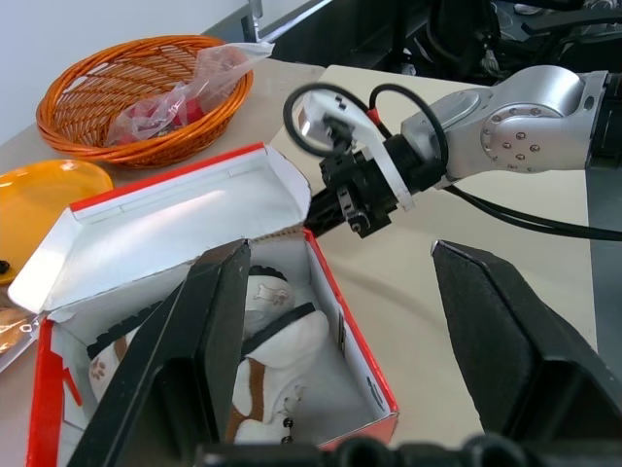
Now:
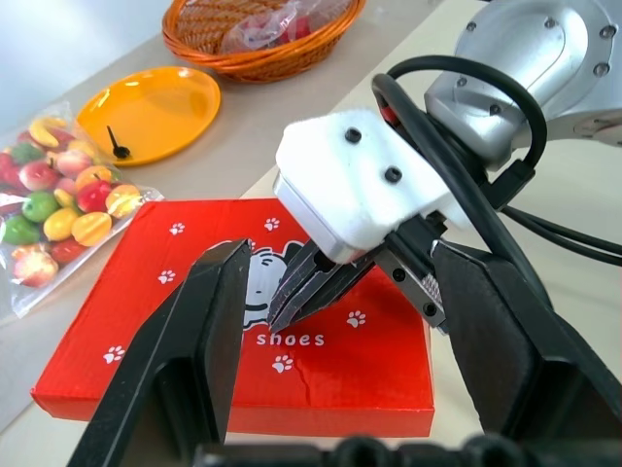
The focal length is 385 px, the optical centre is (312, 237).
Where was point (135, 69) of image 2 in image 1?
[6, 167]
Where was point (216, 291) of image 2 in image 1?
on the gripper
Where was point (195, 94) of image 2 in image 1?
[86, 188]
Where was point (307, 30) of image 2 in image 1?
[199, 112]
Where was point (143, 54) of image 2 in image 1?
[17, 146]
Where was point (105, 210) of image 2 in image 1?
out of view
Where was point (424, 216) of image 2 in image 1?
moved
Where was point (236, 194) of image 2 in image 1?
hidden
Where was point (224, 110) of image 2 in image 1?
hidden
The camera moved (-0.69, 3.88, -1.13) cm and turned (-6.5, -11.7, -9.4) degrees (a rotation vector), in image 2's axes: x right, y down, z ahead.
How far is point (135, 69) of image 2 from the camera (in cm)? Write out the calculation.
In image 1: (6, 167)
Lens distortion: too large to triangulate
Depth by eye ~ 57.3 cm
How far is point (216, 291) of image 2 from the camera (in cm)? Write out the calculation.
In image 1: it moves with the camera, so can't triangulate
Depth by eye ~ 7.2 cm
